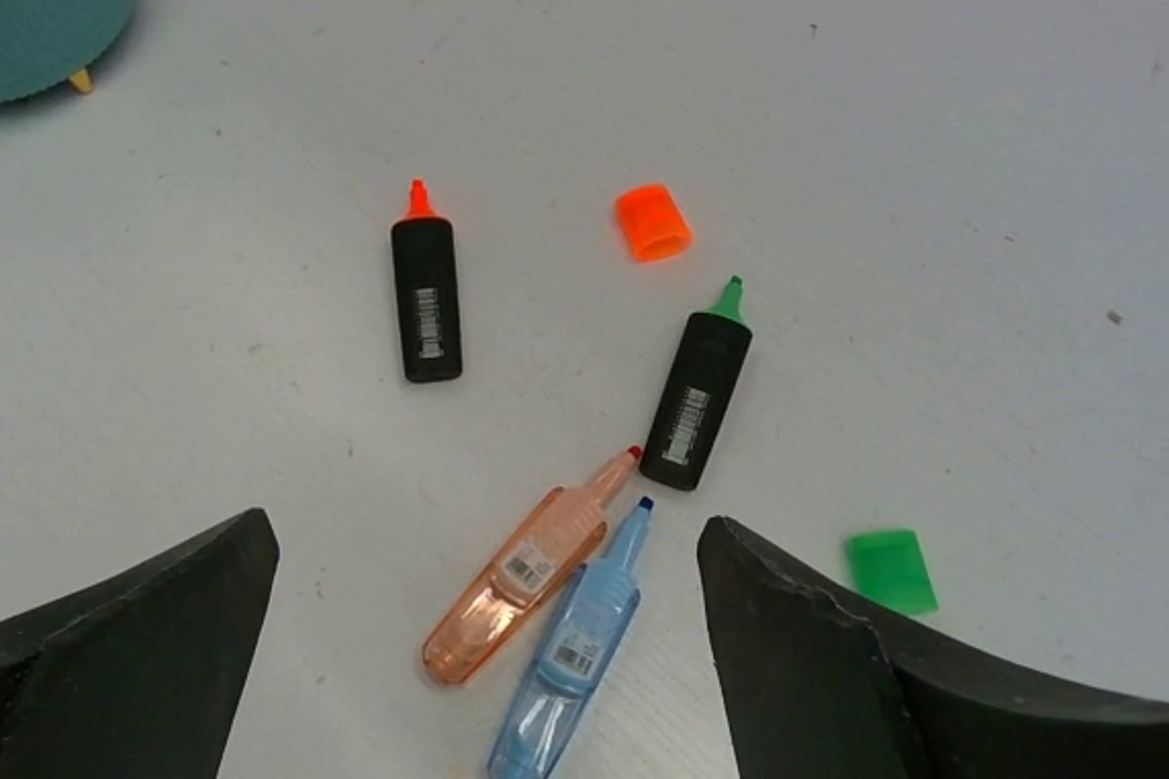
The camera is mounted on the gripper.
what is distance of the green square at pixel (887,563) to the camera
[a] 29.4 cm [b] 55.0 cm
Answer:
a
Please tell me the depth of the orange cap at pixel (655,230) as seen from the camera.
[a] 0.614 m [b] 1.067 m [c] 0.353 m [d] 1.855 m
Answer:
c
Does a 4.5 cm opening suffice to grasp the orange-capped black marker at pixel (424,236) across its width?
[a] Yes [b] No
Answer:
a
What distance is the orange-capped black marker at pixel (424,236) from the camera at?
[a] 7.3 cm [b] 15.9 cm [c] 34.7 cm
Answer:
c
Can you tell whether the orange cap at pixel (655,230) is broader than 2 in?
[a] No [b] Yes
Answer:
a
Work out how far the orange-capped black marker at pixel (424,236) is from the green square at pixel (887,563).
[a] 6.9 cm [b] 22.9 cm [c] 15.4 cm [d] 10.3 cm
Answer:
b
